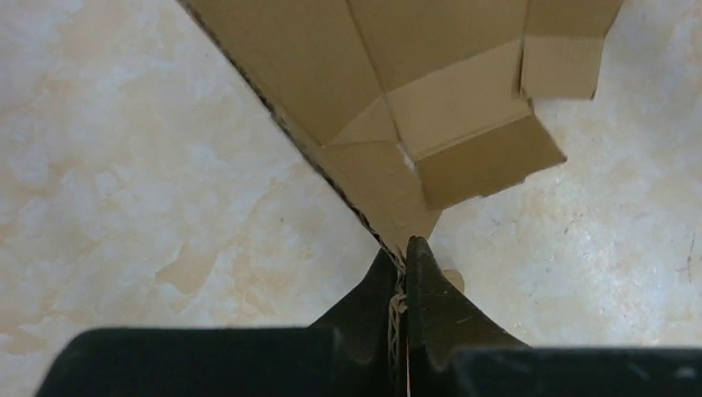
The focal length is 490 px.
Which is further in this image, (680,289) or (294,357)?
(680,289)

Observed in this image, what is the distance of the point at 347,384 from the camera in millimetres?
42

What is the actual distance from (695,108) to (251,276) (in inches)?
12.65

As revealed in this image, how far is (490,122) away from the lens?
29.5 cm

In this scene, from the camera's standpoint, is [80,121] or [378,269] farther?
[80,121]

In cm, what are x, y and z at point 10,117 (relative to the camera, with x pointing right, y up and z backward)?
(-22.7, 5.5, -35.0)

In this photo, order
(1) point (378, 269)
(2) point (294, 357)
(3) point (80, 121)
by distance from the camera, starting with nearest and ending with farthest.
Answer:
1. (2) point (294, 357)
2. (1) point (378, 269)
3. (3) point (80, 121)

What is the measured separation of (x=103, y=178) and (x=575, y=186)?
31.5 cm

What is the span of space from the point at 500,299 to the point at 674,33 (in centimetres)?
22.2

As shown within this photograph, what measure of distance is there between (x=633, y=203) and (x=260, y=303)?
0.255 m

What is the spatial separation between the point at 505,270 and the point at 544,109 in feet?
0.369

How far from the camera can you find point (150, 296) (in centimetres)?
33.1

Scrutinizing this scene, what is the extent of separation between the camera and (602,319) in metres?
0.301

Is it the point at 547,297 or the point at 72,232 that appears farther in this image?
the point at 72,232

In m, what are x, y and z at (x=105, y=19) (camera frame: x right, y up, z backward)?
(-0.167, 0.123, -0.349)

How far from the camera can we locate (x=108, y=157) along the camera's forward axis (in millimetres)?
341

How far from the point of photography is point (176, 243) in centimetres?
33.2

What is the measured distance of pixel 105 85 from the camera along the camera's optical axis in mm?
345

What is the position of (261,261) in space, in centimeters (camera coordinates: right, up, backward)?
(-5.7, -4.1, -32.6)

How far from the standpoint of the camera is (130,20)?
1.140 ft

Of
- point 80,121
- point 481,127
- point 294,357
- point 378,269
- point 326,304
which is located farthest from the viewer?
point 80,121

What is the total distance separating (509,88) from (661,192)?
13.0cm

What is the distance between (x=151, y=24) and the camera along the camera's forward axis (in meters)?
0.346
